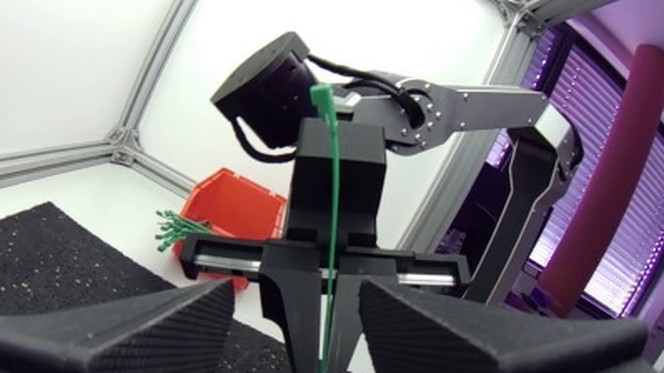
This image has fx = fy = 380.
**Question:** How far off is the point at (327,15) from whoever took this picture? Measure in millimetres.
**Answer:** 782 mm

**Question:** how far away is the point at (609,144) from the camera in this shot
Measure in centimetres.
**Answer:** 203.9 cm

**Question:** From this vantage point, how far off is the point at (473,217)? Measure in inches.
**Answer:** 47.3 in

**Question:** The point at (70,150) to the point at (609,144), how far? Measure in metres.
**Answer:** 2.799 m

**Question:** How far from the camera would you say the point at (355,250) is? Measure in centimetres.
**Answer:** 19.5 cm

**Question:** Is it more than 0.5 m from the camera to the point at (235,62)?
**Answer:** yep

